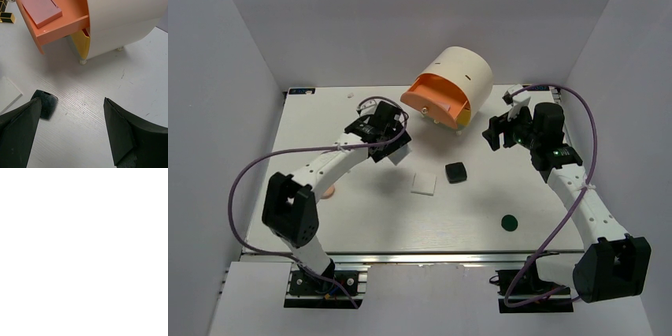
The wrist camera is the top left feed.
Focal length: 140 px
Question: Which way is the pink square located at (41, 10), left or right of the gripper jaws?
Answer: left

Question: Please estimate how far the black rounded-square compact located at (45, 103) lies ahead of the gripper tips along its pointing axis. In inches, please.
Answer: 4.3 in

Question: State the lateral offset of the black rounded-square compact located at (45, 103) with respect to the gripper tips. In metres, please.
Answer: left 0.079 m

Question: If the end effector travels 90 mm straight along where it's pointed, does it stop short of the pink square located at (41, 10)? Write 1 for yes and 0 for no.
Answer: 1

